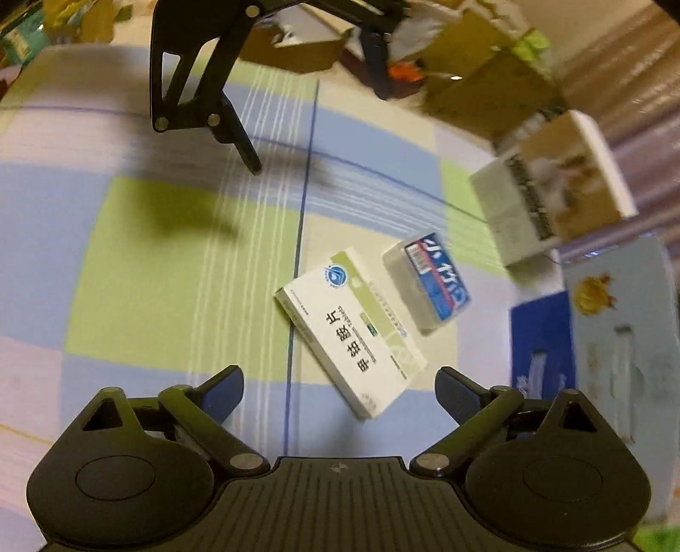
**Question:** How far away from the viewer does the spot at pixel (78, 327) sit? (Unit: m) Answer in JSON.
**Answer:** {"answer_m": 0.154}

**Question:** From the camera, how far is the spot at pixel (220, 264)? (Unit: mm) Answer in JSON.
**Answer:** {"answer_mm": 213}

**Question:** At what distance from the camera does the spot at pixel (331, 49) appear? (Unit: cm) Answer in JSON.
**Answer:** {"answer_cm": 61.4}

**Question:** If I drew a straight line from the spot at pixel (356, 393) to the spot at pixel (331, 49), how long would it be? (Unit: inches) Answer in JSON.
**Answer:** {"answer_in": 30.8}

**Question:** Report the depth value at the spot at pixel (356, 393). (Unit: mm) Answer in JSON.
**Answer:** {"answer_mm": 206}

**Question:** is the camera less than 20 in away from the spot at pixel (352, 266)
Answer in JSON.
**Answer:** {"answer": true}

